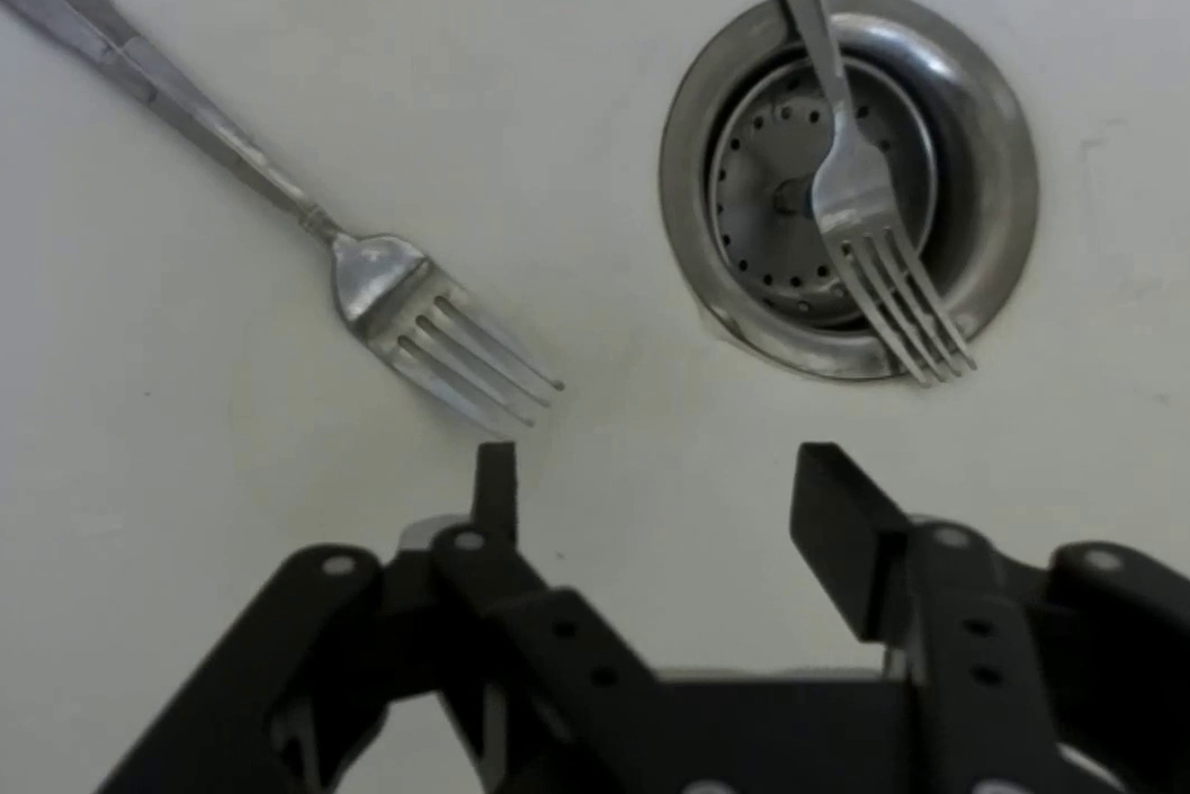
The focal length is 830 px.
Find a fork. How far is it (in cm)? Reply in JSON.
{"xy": [856, 204], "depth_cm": 24.2}
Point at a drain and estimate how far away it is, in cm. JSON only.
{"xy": [940, 116], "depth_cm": 24.2}
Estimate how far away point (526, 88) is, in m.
0.228
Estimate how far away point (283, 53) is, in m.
0.220
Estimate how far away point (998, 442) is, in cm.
23.4
